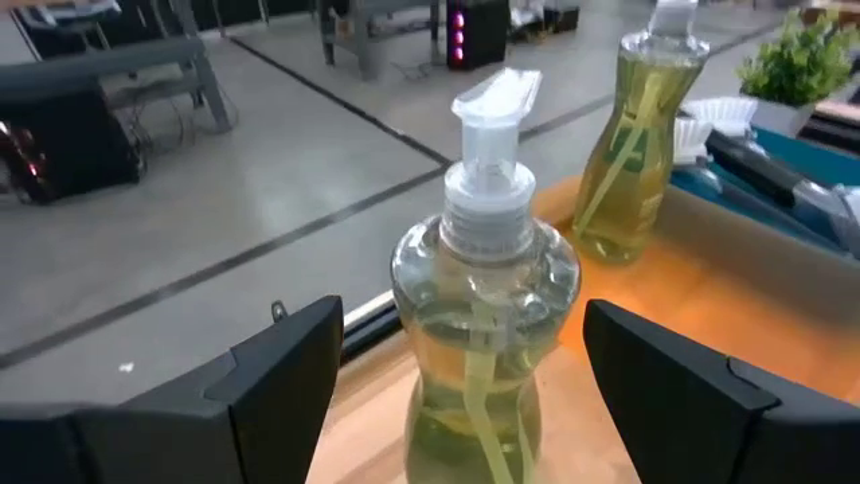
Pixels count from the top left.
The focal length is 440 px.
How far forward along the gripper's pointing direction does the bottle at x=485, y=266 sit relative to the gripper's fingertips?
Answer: Approx. 0.8 inches
